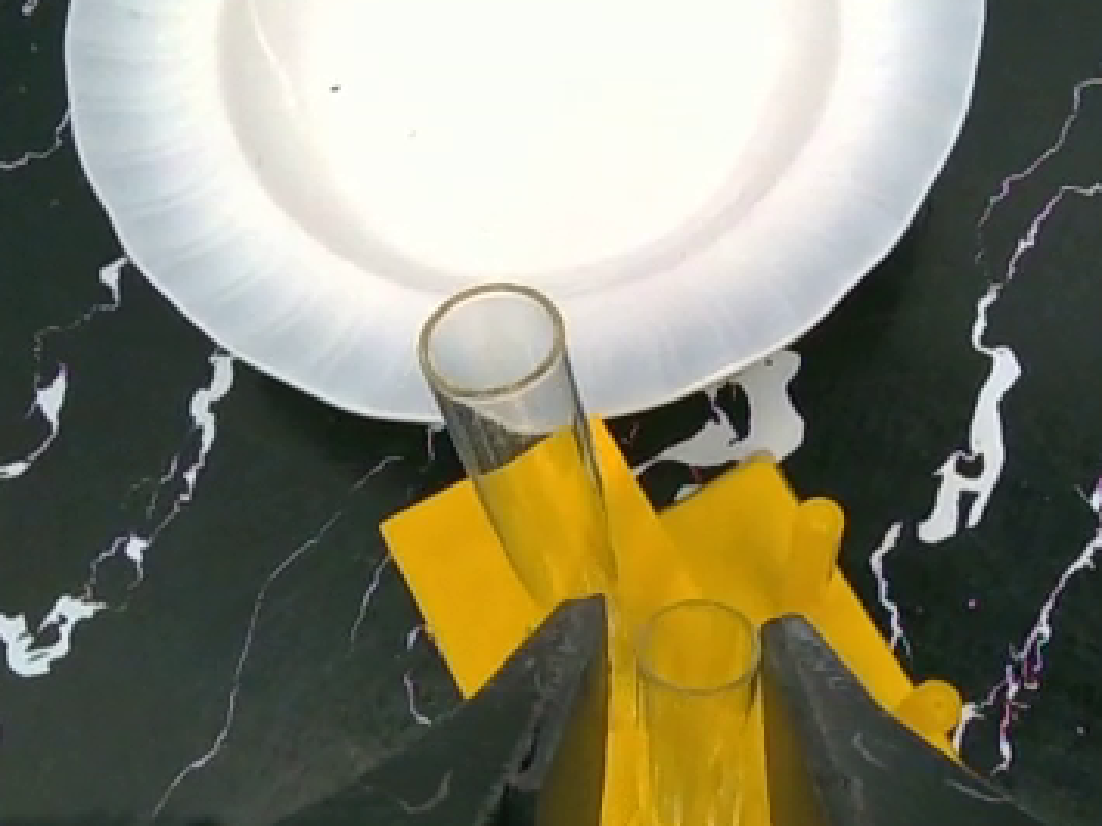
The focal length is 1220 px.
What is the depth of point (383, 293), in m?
0.260
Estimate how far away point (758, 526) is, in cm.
26.3
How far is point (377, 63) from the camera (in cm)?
30.3
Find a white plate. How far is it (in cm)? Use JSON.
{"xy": [600, 17], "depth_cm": 30.5}
